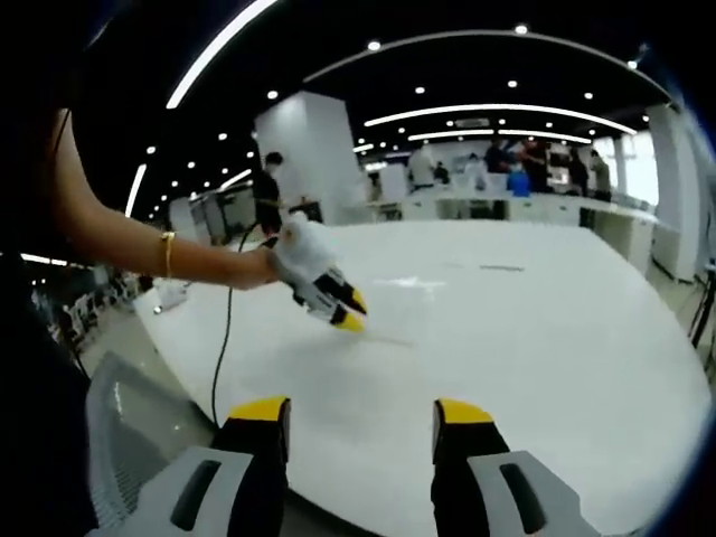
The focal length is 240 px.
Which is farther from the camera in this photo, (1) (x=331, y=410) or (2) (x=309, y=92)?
(2) (x=309, y=92)

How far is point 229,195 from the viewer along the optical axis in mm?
4656

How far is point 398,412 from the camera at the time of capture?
0.790ft

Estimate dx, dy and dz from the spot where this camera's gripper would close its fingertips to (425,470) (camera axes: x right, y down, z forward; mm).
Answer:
(52, 118, 40)

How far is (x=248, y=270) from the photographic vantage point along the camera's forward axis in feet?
0.92

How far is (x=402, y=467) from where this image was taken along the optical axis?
17.6 cm

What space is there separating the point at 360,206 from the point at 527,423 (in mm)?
2938

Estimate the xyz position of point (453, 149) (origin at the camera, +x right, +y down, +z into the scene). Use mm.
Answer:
(2260, -3292, 4635)

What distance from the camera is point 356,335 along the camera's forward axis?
1.300 feet

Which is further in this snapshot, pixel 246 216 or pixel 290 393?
pixel 246 216

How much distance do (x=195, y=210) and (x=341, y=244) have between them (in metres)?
5.24

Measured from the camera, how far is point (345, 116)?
2.94 metres

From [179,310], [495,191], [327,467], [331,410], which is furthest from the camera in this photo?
[495,191]

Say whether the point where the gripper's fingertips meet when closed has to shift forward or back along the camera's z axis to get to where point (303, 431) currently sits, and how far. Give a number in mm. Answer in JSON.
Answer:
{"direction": "forward", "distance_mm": 106}

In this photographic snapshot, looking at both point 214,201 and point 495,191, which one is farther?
point 214,201

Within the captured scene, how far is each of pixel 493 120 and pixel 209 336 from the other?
21.297 ft

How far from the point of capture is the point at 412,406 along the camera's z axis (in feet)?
0.80

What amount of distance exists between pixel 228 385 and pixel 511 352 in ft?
1.42

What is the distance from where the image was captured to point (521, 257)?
56.1cm

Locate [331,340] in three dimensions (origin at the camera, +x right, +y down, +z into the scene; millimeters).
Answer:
(-46, 91, 393)

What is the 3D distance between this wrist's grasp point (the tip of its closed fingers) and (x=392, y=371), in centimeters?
18.9

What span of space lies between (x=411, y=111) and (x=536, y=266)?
5.20 m

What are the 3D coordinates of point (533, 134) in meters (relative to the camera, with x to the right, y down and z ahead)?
(4.269, -3.739, 3.691)

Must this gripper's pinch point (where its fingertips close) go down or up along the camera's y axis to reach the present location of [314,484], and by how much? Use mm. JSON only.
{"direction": "down", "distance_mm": 137}

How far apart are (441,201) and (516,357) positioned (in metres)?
2.46

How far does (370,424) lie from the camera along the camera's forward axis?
0.23 meters

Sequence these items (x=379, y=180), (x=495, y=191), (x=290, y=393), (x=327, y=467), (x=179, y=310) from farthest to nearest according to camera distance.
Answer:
(x=379, y=180) > (x=495, y=191) > (x=179, y=310) > (x=290, y=393) > (x=327, y=467)
